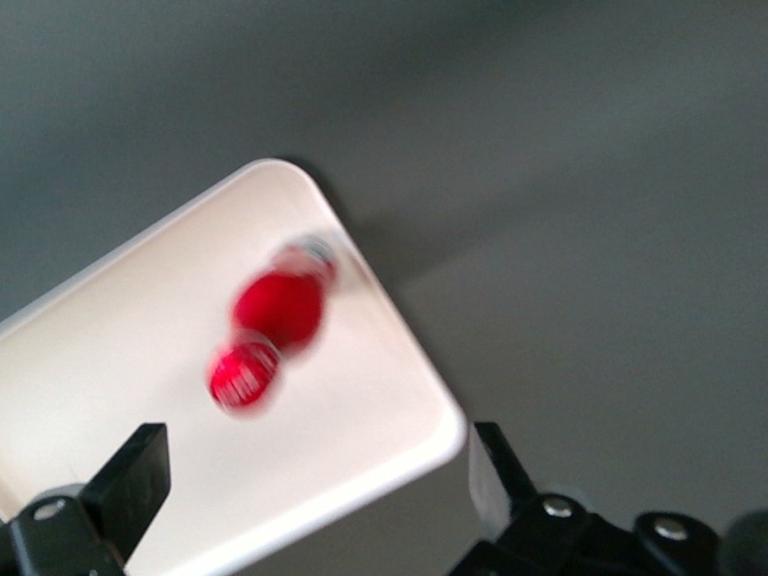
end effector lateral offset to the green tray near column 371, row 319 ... Not visible.
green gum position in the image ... Not in this picture.
